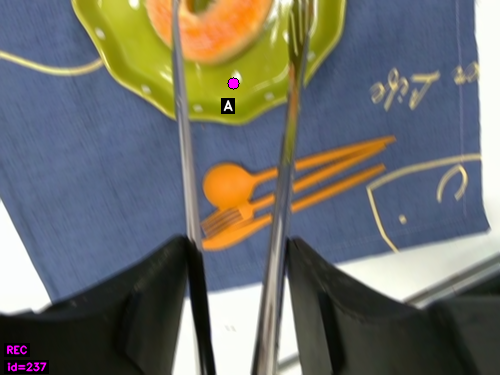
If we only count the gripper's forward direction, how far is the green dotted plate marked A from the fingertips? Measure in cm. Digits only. 15.6
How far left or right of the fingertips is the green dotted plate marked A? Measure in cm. left: 0.9
